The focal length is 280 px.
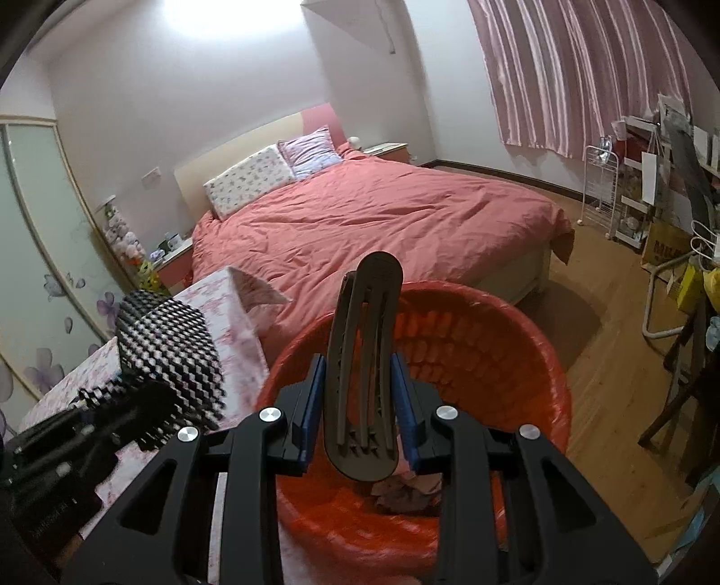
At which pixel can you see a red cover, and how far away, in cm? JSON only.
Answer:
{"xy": [383, 216], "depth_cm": 106.5}

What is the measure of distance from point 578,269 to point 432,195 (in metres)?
0.882

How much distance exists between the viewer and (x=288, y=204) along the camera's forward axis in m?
1.600

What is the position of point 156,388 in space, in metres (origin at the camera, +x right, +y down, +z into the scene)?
(-0.089, 0.041, 0.090)

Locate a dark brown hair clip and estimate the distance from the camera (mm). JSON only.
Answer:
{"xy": [365, 360], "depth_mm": 110}

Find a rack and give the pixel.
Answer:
(632, 163)

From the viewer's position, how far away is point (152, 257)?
67.74 inches

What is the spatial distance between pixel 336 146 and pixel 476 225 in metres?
1.804

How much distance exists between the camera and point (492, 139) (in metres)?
2.061

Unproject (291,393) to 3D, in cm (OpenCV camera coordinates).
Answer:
(-2.4, 3.5, 8.8)

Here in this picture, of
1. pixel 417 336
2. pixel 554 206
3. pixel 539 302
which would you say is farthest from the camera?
pixel 539 302

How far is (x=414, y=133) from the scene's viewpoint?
2.567 metres

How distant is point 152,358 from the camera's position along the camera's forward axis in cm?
10.2

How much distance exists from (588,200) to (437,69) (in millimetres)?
1885

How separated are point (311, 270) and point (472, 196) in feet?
2.195

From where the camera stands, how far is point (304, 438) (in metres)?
0.070

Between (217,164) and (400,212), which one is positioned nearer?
(400,212)

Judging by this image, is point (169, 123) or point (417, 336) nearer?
point (417, 336)

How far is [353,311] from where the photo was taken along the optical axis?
0.388 feet

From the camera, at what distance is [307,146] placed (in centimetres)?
200.5
